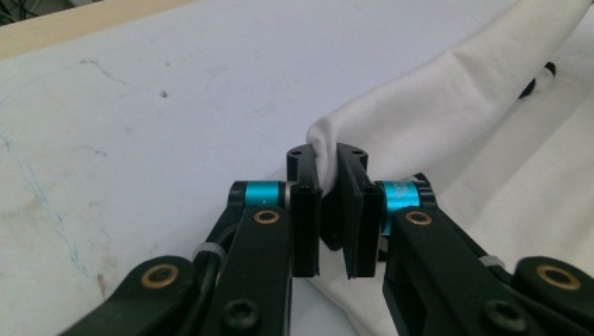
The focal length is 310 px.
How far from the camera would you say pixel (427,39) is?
approximately 30.0 centimetres

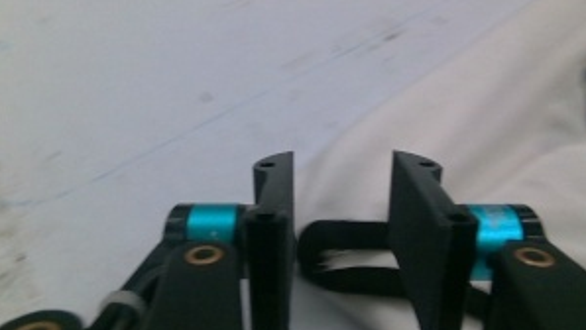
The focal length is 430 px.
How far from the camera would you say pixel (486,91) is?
approximately 18.4 centimetres

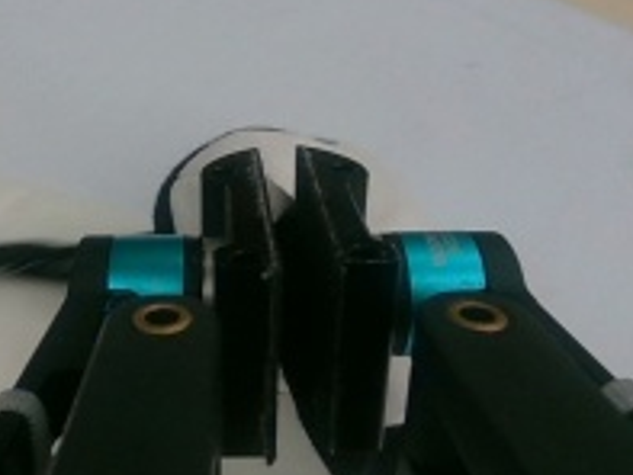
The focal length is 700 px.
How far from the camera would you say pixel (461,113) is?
approximately 24.6 centimetres

